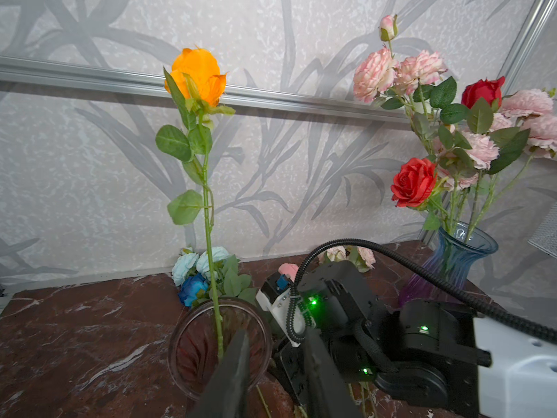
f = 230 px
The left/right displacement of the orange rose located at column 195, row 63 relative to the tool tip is 87 millimetres to the left.
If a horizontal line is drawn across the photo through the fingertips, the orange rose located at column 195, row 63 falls above it.
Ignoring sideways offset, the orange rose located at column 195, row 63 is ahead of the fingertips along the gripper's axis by 241 millimetres.
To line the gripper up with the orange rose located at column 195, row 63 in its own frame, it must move 106 millimetres up.
